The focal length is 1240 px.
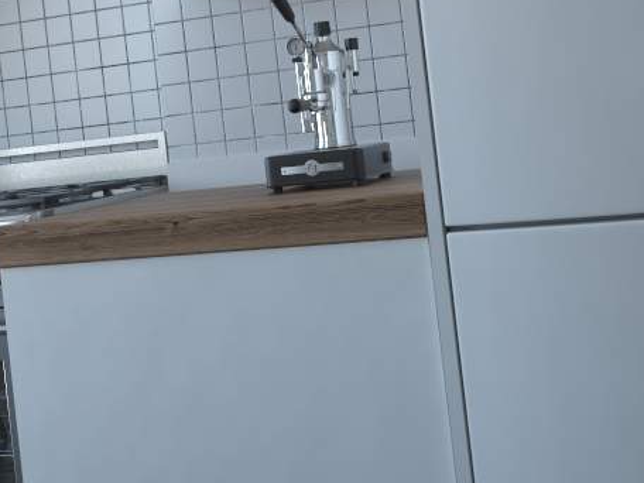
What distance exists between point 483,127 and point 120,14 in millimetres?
1349

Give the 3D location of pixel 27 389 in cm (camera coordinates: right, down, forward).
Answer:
(-53, 26, 222)

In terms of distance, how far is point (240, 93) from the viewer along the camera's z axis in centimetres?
277

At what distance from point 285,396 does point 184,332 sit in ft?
0.67

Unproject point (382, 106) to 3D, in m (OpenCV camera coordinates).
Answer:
(0.13, -0.29, 2.69)

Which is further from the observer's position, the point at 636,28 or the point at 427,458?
the point at 427,458

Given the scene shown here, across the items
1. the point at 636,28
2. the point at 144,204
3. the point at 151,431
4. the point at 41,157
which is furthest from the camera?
the point at 41,157

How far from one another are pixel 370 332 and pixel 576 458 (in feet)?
1.18

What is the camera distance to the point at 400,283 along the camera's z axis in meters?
2.01

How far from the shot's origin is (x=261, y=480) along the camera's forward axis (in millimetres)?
2117

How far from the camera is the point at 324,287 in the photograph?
6.71 feet

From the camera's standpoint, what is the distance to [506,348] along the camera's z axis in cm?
196

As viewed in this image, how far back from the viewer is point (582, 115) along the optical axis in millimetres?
1868

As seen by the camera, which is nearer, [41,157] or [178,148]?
[178,148]

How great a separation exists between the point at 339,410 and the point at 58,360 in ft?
1.69

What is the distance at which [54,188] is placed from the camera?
2909 millimetres

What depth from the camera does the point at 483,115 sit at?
1.92 m

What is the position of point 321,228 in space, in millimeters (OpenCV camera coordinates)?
(-2, -23, 2027)

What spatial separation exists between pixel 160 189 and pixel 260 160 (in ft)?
0.97

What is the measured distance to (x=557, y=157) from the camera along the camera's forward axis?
1888mm

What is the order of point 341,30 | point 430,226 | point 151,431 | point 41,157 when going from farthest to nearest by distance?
point 41,157, point 341,30, point 151,431, point 430,226

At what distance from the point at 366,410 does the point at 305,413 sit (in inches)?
4.0
